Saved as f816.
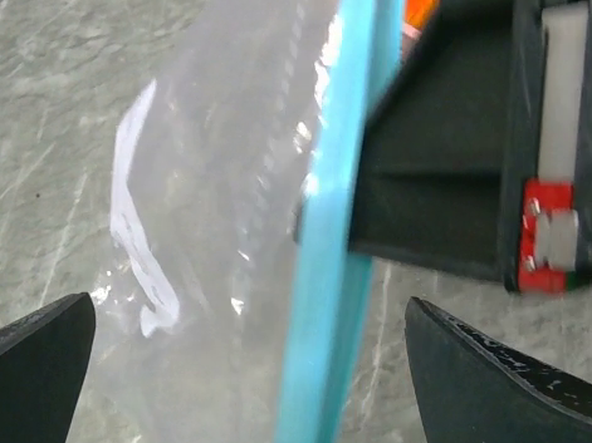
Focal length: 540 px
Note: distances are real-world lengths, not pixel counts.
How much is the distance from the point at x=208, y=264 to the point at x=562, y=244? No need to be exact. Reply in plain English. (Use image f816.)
The actual distance between the point at x=208, y=264 and the point at x=562, y=244 is close to 297mm.
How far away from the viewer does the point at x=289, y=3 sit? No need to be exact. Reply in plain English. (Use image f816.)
Looking through the camera, the point at x=289, y=3 is about 416mm away.
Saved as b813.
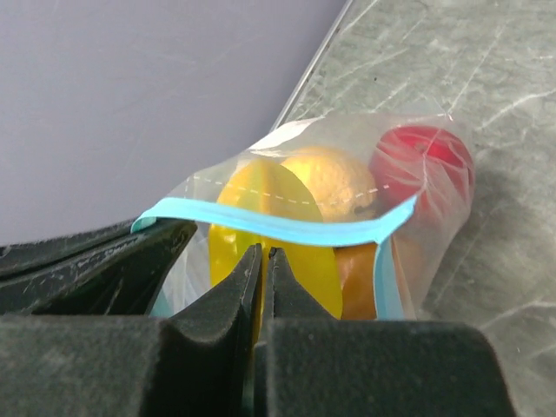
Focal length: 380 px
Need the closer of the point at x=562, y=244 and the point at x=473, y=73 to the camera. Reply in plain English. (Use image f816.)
In the depth comparison of the point at x=562, y=244 and the point at x=473, y=73, the closer one is the point at x=562, y=244.
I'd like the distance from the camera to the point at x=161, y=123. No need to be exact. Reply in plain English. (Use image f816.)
The point at x=161, y=123 is at a depth of 403mm.
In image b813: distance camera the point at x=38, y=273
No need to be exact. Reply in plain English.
The camera sees the point at x=38, y=273 at a depth of 145mm.
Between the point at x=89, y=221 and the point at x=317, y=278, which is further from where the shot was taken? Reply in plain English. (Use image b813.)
Seen from the camera, of the point at x=317, y=278 and the point at x=89, y=221 the further one is the point at x=89, y=221.
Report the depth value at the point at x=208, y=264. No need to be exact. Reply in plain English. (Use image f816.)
The distance from the camera to the point at x=208, y=264 comes out to 369mm.
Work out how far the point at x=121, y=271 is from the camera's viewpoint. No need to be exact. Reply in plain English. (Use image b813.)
The point at x=121, y=271 has a depth from the camera of 163mm.
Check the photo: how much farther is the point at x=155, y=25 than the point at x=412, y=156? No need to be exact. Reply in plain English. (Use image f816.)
The depth offset of the point at x=155, y=25 relative to the point at x=412, y=156 is 289mm.
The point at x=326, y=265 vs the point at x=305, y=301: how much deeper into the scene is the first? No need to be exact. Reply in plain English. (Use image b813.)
Depth-wise, the point at x=326, y=265 exceeds the point at x=305, y=301 by 78mm.
